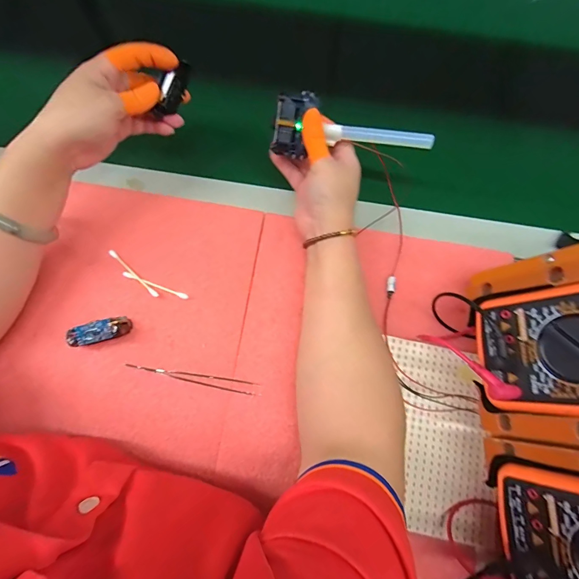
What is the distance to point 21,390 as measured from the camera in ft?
1.045

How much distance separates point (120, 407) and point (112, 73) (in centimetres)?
29.5

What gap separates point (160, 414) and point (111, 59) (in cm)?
31.4

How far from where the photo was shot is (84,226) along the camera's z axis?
1.153 feet

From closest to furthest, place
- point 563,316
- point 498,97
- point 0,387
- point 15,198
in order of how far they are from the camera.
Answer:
1. point 563,316
2. point 15,198
3. point 0,387
4. point 498,97

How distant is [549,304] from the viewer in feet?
0.790

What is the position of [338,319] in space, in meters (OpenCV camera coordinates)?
(0.042, 0.026, 0.292)

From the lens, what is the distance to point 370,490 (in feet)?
0.722

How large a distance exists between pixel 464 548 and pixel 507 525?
74 millimetres

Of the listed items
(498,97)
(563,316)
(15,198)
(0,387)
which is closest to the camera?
(563,316)

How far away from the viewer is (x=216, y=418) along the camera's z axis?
1.051 feet

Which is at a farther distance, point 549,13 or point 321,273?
point 549,13

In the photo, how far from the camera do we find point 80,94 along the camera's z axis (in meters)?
0.278

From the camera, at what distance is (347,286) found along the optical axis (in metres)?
0.296

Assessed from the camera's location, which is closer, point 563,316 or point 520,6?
point 563,316

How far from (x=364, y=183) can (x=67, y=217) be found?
12.98 inches

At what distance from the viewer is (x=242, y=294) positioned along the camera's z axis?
13.77 inches

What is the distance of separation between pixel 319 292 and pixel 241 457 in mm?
169

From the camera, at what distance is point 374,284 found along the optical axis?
350mm

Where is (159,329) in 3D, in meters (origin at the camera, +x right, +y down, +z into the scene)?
(-0.131, 0.041, 0.337)

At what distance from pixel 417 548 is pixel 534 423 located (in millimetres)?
151

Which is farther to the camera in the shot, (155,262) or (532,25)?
(532,25)

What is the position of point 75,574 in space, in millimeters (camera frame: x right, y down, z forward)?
(-108, 143, 165)
